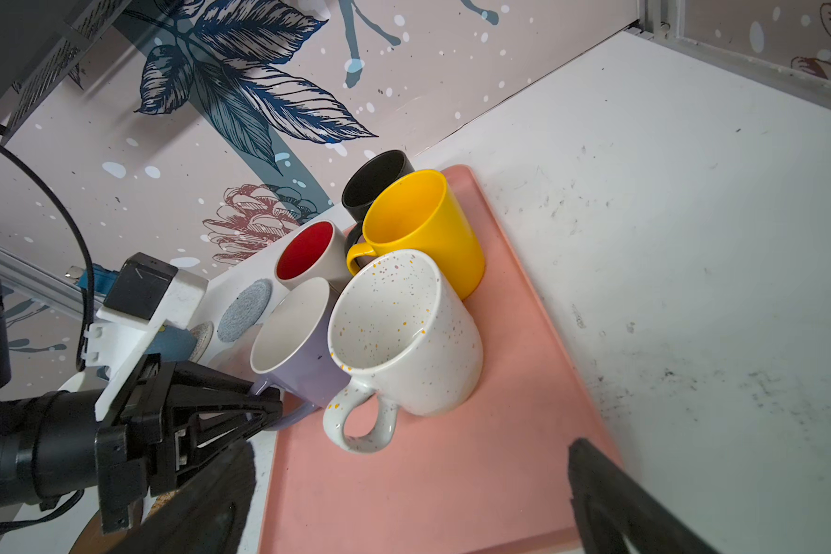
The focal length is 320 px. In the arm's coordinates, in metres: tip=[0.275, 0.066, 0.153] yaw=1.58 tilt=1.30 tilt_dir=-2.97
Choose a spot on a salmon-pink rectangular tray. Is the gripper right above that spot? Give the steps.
Salmon-pink rectangular tray: pixel (464, 490)
Where the gripper would land: (531, 528)
Gap right in the picture ≈ -0.038 m
Gap up in the picture ≈ 0.021 m
Picture right, in the arm's axes = (cos(yaw), sin(yaw)) = (cos(1.58), sin(1.58)) = (-0.009, 1.000)
Picture up, in the arm's axes = (-sin(yaw), cos(yaw)) = (-1.000, -0.009)
Move = gap right * picture right + gap up * picture up = -0.038 * (-0.009, 1.000) + 0.021 * (-1.000, -0.009) = (-0.021, -0.038) m
Goal = tip + move = (0.275, 0.066) + (-0.021, -0.038) = (0.254, 0.028) m
Distance to move = sqrt((-0.021)^2 + (-0.038)^2) = 0.043 m
Lined up (within 0.02 m)? 0.043 >= 0.02, so no
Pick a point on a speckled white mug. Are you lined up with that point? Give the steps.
Speckled white mug: pixel (386, 297)
Where the gripper would land: (531, 528)
Gap right in the picture ≈ -0.063 m
Gap up in the picture ≈ 0.142 m
Picture right, in the arm's axes = (cos(yaw), sin(yaw)) = (cos(1.58), sin(1.58)) = (-0.009, 1.000)
Picture up, in the arm's axes = (-sin(yaw), cos(yaw)) = (-1.000, -0.009)
Move = gap right * picture right + gap up * picture up = -0.063 * (-0.009, 1.000) + 0.142 * (-1.000, -0.009) = (-0.141, -0.064) m
Goal = tip + move = (0.275, 0.066) + (-0.141, -0.064) = (0.134, 0.002) m
Distance to move = sqrt((-0.141)^2 + (-0.064)^2) = 0.155 m
Lined up (within 0.02 m)? 0.155 >= 0.02, so no
